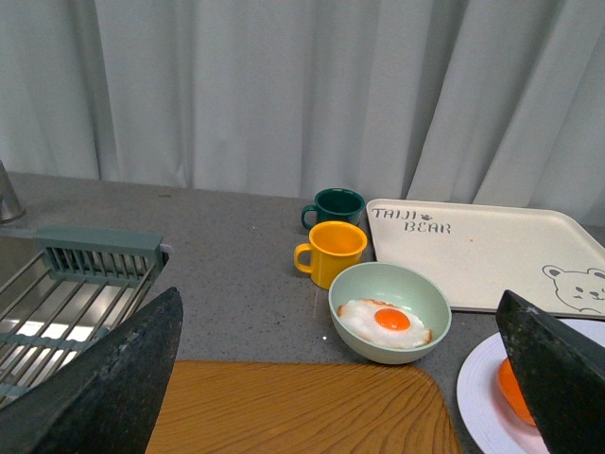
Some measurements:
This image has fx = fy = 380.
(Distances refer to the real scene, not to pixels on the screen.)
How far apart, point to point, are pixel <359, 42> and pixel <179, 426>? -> Taking depth into account, pixel <359, 42> and pixel <179, 426> are 55.2 cm apart.
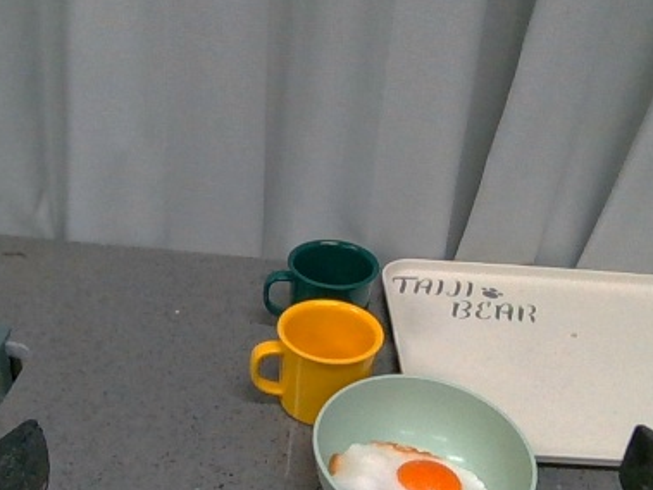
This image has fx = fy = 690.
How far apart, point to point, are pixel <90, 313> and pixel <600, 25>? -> Taking depth into account, pixel <90, 313> and pixel <600, 25> are 49.8 cm apart.
